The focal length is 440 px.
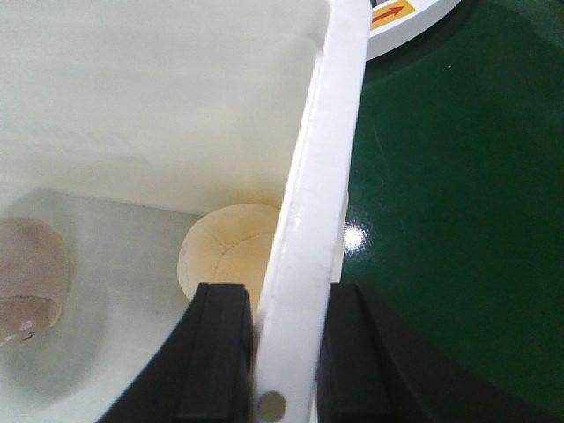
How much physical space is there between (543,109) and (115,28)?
0.429m

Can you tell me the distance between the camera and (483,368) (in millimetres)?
333

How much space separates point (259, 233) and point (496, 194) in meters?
0.251

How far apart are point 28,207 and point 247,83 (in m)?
0.286

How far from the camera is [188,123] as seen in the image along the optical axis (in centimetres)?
23.2

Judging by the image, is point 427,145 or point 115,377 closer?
point 115,377

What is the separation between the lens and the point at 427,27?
51.0 cm

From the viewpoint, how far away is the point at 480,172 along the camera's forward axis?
0.421 m

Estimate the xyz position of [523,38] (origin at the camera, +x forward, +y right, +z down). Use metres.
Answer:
(0.493, 0.269, -0.177)

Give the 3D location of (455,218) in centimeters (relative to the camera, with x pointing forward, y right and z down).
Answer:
(39.9, 15.8, 2.0)

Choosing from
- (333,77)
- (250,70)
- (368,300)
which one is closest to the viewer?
(368,300)

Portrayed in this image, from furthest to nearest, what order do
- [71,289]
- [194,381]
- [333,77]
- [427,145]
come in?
[427,145]
[71,289]
[333,77]
[194,381]

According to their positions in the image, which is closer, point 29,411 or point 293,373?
point 293,373

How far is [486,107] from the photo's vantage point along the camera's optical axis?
45.5 centimetres

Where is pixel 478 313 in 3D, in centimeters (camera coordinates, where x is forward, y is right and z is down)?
(35.5, 15.8, 9.4)

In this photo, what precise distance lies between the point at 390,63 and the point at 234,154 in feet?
1.008

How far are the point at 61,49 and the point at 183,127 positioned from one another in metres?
0.067

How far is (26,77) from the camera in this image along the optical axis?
0.218 metres

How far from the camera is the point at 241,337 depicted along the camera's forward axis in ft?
0.283

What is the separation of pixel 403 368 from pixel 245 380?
0.030m

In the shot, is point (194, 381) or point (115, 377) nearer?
point (194, 381)

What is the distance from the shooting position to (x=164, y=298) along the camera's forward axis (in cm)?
33.7

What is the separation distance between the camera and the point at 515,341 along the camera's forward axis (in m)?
0.342
